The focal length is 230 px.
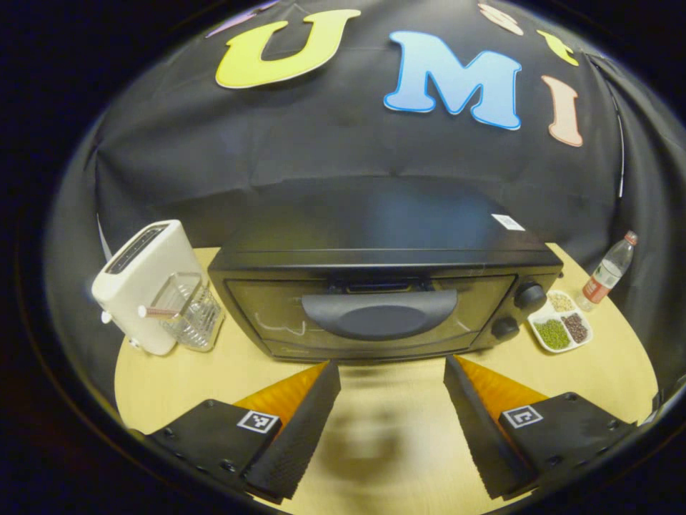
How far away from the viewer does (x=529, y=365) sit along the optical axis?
0.699 feet

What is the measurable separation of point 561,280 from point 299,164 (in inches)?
26.54

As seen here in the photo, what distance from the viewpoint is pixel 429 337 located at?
0.687 ft

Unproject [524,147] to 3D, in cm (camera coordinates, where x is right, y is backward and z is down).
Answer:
(46.9, -40.1, -35.2)

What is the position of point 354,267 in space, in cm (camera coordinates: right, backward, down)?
(0.7, -14.6, 0.7)

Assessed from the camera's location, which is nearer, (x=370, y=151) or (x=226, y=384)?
(x=226, y=384)

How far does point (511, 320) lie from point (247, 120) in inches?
24.81

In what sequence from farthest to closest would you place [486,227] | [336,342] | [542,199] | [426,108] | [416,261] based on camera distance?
[542,199] > [426,108] > [336,342] > [486,227] > [416,261]

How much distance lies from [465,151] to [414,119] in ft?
0.51

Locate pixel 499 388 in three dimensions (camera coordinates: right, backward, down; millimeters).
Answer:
(77, -79, 78)

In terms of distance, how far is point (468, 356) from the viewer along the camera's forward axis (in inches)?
9.96

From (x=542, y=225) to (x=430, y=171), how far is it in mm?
463

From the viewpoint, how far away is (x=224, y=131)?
0.41 m

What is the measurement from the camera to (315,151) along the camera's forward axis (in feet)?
1.52

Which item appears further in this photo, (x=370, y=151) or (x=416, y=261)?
(x=370, y=151)

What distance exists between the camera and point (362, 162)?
480mm

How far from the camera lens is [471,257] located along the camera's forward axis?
0.14 meters

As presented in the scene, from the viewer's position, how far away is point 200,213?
1.747 feet

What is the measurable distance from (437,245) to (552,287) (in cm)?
39.5

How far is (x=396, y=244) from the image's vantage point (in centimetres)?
16.4

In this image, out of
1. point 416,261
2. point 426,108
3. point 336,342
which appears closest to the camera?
point 416,261

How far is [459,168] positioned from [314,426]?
600 mm
